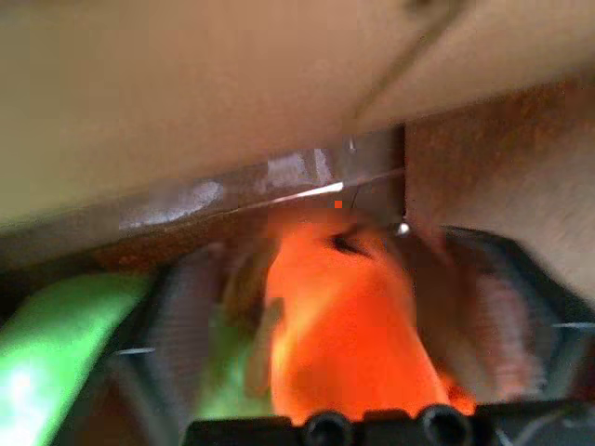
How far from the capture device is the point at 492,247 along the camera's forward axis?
3.31 inches

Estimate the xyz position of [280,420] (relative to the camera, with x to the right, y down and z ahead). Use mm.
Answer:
(-2, 35, 64)

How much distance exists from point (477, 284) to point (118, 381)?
0.080 meters

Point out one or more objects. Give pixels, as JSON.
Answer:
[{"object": "light green plush toy", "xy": [46, 371]}, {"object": "orange plush toy", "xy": [344, 324]}]

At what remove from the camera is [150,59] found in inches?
2.68

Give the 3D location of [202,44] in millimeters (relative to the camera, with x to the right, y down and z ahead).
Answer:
(-17, -33, 67)

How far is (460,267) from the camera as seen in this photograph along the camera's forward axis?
0.316ft

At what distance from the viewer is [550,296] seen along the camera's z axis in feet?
0.225

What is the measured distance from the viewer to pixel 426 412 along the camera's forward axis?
0.061 meters

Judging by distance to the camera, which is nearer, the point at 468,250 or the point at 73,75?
the point at 73,75

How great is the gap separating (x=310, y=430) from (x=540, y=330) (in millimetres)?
46

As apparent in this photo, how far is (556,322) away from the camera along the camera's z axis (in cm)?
6.4

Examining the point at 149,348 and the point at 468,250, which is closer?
the point at 149,348

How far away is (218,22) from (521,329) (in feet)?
0.268

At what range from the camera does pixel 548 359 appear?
0.215ft

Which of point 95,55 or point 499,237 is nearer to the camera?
point 95,55

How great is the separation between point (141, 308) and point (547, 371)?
0.258 feet

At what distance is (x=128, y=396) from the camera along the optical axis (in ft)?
0.216
